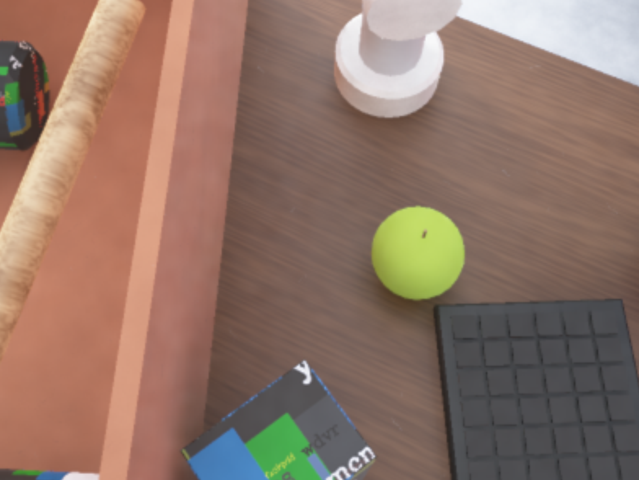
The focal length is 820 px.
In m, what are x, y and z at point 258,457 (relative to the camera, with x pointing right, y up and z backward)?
(-0.031, -0.109, -0.418)

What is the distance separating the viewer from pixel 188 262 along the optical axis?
43.9cm

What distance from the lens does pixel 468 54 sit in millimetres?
660

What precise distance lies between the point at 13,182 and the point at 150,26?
0.552 ft

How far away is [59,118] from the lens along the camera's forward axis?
0.42 m

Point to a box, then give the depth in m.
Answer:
(279, 461), 0.418 m

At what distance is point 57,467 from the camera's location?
0.53 metres

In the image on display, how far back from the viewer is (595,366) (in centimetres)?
55.1

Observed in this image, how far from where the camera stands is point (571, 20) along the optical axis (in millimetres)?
1431

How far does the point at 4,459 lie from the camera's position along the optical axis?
1.740 ft

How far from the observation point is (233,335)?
0.57 metres

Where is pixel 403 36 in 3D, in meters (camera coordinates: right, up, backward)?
(0.057, 0.137, -0.546)
